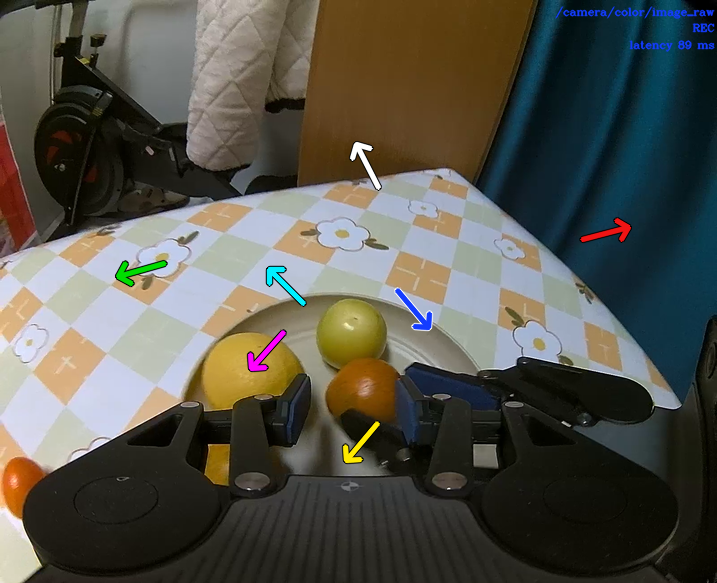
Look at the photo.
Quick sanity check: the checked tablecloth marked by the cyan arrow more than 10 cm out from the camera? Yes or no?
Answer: Yes
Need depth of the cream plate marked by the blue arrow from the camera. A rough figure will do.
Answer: 24 cm or so.
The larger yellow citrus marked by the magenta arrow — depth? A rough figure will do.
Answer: That's 16 cm.
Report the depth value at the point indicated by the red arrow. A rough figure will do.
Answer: Roughly 34 cm from the viewpoint.
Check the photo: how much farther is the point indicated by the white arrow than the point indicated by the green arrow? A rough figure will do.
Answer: 25 cm behind.
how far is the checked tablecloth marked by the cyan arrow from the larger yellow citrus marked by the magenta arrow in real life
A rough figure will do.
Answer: That's roughly 15 cm.
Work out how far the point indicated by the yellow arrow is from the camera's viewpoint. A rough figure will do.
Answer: Somewhere near 18 cm.
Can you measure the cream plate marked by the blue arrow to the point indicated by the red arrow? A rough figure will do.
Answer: About 37 cm.
